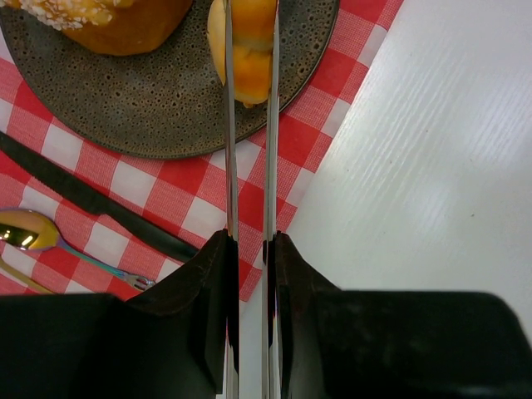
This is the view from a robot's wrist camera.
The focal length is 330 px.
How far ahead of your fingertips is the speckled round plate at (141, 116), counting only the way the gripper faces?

4.8 inches

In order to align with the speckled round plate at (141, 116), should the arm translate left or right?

left

